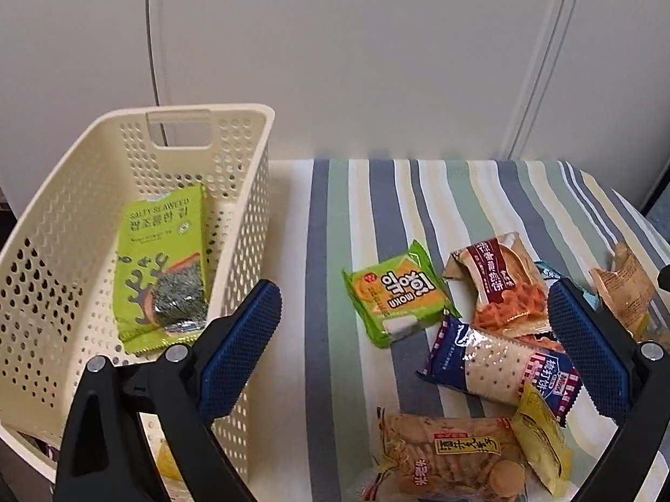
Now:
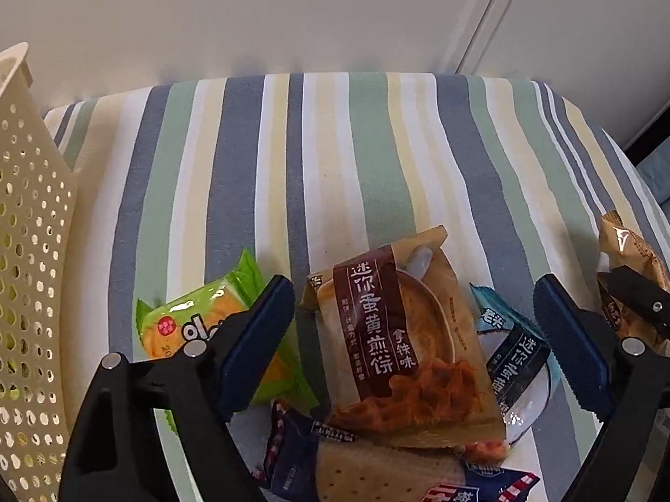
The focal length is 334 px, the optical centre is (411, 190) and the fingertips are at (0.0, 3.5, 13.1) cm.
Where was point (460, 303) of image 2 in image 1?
[531, 263]
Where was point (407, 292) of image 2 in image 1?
[505, 254]
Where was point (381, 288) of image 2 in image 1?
[493, 251]
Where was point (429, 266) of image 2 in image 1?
[513, 242]
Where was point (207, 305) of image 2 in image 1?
[396, 267]
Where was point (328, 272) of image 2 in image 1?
[463, 249]
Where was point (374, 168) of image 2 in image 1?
[468, 212]
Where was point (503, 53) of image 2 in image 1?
[536, 143]
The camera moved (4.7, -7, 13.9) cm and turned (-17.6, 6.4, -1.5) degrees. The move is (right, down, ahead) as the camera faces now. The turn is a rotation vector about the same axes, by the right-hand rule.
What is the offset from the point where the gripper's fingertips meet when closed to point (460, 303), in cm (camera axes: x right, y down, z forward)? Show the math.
Same point in image 1: (531, 263)
Lens distortion: small
Corrected for the turn = (531, 263) rotated by (17.6, -6.4, 1.5) degrees = (488, 161)
Shift in y = 161 - 303 = -142 px
Pixels from centre = 161 - 190 = -29 px
Depth = (focal length * move down - pixels from centre * move ahead) / shift = (334 * (-7) - (-29) * 13.9) / (-142) = (-2338 - (-403.1)) / (-142) = -1934.9 / (-142) = 13.6 cm
Right of the camera: about 2.1 cm
Down from the camera: about 4.9 cm
Offset = (right, down, depth) - fingertips = (2.1, 4.9, 13.6) - (0.0, 3.5, 13.1) = (2.1, 1.4, 0.5) cm
Between the fingers? maybe
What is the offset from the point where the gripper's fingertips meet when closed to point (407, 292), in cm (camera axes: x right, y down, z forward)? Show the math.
Same point in image 1: (505, 254)
Lens distortion: small
Corrected for the turn = (505, 254) rotated by (17.6, -6.4, 1.5) degrees = (464, 152)
Shift in y = 152 - 292 = -140 px
Pixels from centre = 152 - 190 = -38 px
Depth = (focal length * move down - pixels from centre * move ahead) / shift = (334 * (-7) - (-38) * 13.9) / (-140) = (-2338 - (-528.2)) / (-140) = -1809.8 / (-140) = 12.9 cm
Right of the camera: about -0.1 cm
Down from the camera: about 4.1 cm
Offset = (right, down, depth) - fingertips = (-0.1, 4.1, 12.9) - (0.0, 3.5, 13.1) = (-0.1, 0.6, -0.2) cm
Between the fingers? yes
